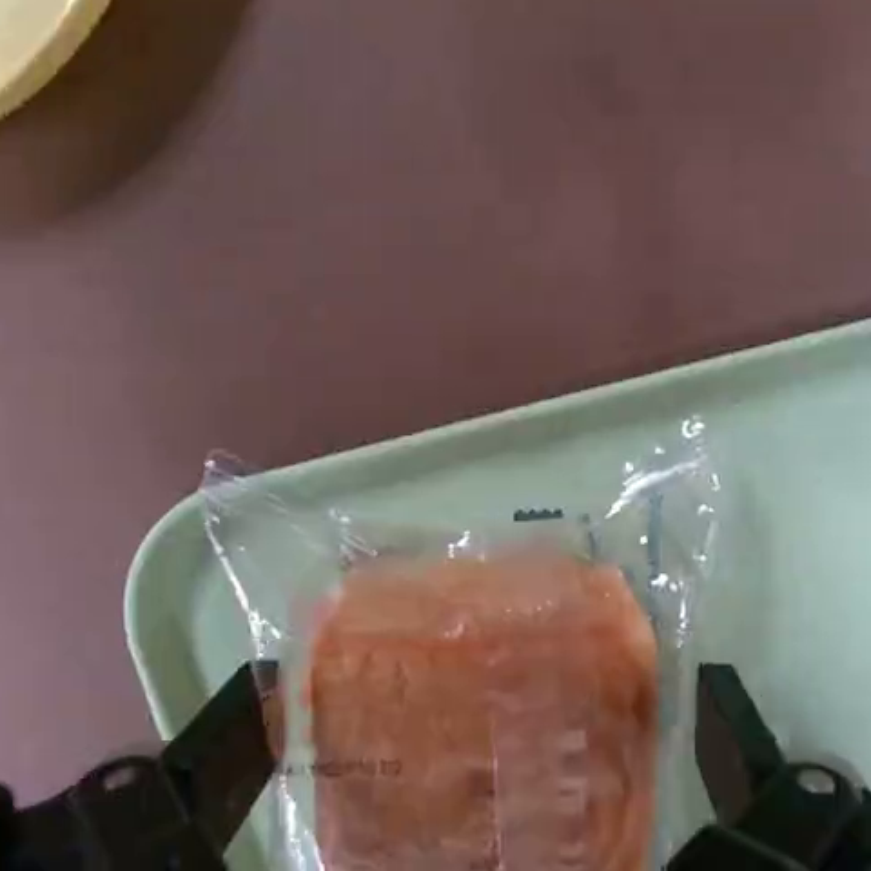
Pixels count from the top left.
(1) In gripper-forward terms, how far away is the yellow plate located at (9, 46) from the tips in meters? Just the number.
Solution: 0.014
(2) gripper has to go right for the yellow plate located at (9, 46)? Return a boolean.
Solution: false
(3) The yellow plate located at (9, 46): does the gripper go up or down in its camera picture to point straight at it?
Solution: up
